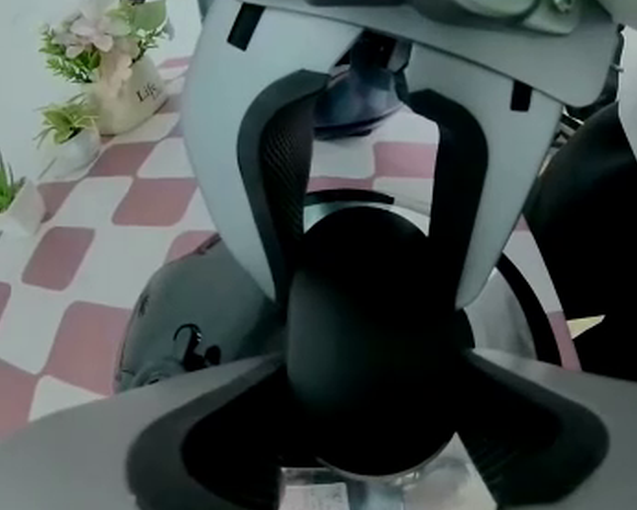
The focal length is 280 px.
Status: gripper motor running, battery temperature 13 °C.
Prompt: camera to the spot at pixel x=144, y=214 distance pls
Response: 0.248 m

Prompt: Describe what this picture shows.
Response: Grey and black gripper fingers surround a dark rounded object above a pink and white checkered surface, with potted plants at the upper left.

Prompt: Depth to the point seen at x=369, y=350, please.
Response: 0.102 m

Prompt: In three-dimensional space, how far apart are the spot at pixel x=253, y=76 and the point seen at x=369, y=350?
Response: 0.098 m

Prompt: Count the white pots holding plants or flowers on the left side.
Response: Three

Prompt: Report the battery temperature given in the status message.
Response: 13 °C

